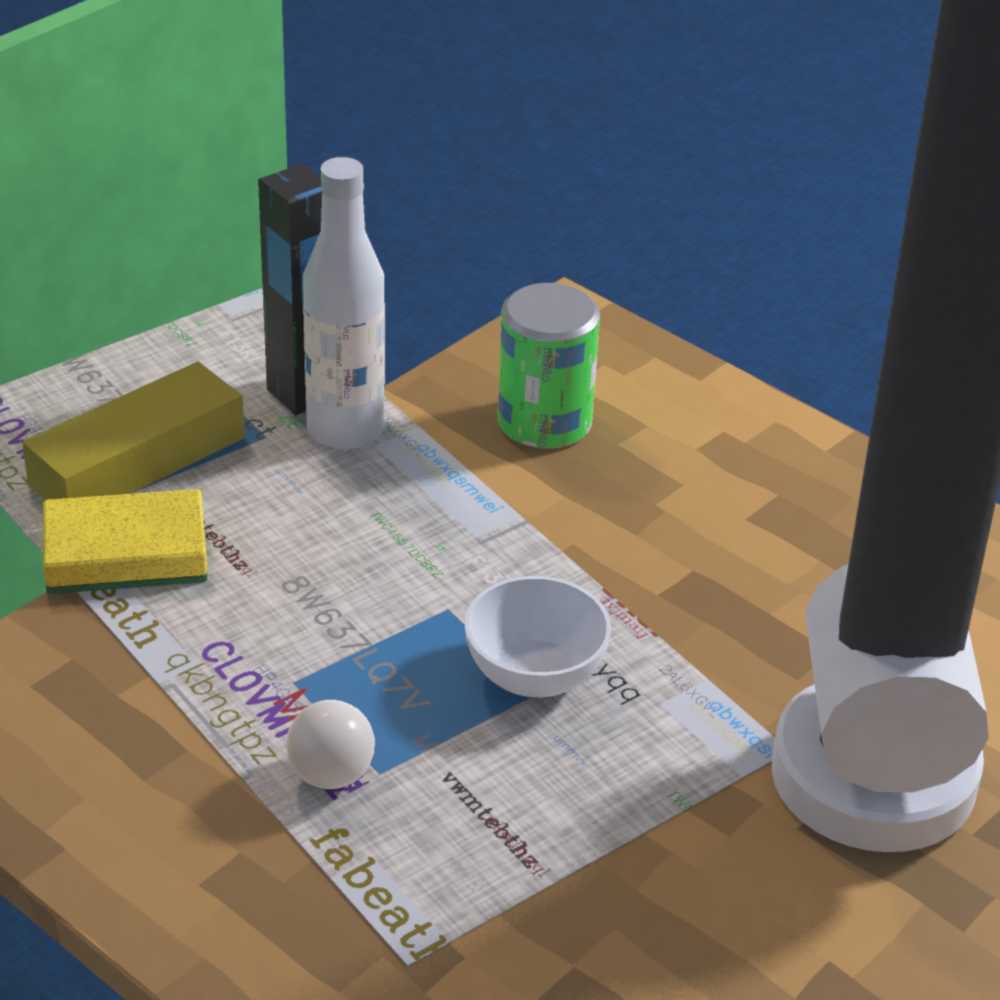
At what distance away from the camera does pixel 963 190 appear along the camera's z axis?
1151mm

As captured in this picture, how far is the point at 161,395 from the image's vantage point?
170.3cm

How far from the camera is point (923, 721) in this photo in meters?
1.364

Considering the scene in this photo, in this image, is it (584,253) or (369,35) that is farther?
(369,35)

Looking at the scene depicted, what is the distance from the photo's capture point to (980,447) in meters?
1.254

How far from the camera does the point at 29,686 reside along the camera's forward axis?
4.981ft

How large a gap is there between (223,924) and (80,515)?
372mm

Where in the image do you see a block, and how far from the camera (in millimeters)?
[136, 437], 1663 millimeters

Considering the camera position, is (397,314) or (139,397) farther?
(397,314)

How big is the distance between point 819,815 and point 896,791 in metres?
0.052

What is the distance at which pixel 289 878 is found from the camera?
1396mm

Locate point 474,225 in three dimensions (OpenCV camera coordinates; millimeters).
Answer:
(-35, -378, 3101)

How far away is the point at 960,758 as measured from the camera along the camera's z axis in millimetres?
1384

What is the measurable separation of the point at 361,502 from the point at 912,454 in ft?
1.755

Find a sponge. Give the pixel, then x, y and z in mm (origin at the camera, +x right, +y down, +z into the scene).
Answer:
[123, 541], at (-266, 29, 1591)

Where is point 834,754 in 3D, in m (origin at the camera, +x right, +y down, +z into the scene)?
(0.206, 0.157, 1.383)

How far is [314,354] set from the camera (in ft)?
5.513

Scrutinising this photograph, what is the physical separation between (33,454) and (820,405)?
54.29 inches

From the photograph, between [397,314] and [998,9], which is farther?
[397,314]
